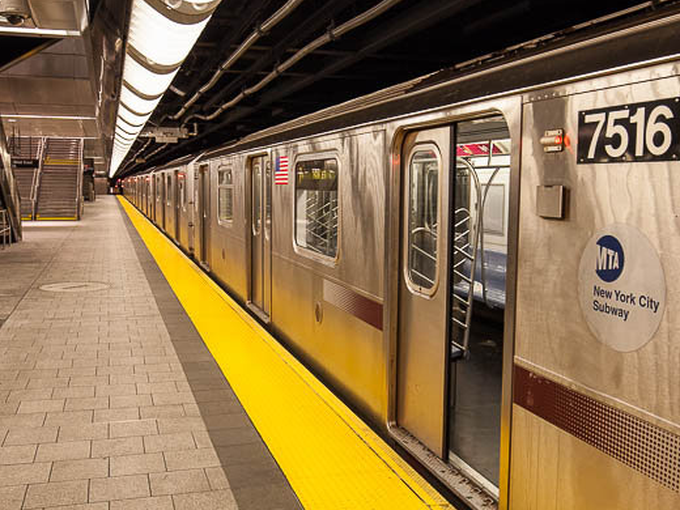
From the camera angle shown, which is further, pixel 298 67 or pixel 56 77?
pixel 56 77

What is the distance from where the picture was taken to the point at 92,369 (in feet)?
19.8

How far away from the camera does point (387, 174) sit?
4.15 meters

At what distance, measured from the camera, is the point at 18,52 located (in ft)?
34.4

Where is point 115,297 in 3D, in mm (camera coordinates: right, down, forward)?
(-3263, 613, 9826)

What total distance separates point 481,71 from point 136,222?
1021 inches

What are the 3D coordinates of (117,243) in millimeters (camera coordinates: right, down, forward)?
(-5944, -307, 17983)

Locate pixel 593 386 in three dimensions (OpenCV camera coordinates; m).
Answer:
(0.90, 0.47, 2.39)

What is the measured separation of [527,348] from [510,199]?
2.09 feet

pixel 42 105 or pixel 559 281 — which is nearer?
pixel 559 281

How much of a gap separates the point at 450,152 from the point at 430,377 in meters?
1.28

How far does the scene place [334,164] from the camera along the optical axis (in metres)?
5.21

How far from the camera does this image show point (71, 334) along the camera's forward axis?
7.45 metres

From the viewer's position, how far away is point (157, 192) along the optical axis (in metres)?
24.3

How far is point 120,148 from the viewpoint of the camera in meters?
21.3

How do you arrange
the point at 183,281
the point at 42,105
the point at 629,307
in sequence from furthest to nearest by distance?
the point at 42,105 → the point at 183,281 → the point at 629,307

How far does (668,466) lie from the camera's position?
6.84 feet

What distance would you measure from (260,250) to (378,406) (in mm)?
4047

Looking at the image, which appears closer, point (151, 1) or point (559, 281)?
point (559, 281)

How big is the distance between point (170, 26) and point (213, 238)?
7295 mm

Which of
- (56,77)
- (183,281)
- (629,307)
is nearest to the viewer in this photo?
(629,307)

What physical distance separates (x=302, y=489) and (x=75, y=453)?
5.09ft

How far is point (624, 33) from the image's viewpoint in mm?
2367
